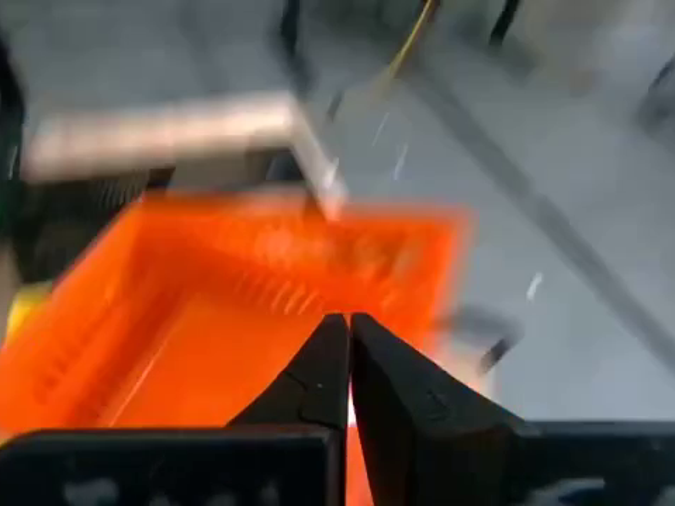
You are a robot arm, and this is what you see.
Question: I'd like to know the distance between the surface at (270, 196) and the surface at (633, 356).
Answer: 1.47 m.

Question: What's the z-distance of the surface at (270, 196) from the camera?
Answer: 0.52 m.

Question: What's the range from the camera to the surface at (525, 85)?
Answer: 2.58 m.

